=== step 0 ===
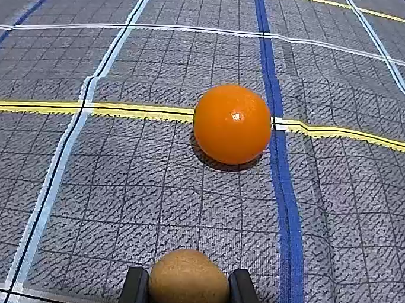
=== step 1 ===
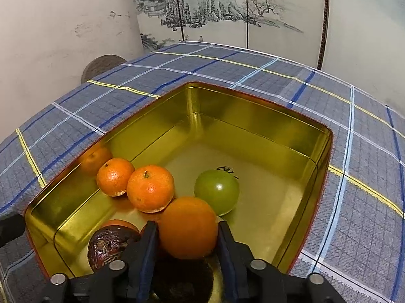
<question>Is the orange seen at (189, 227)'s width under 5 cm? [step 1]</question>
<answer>yes</answer>
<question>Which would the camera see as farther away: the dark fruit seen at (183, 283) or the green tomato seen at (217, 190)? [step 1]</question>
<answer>the green tomato</answer>
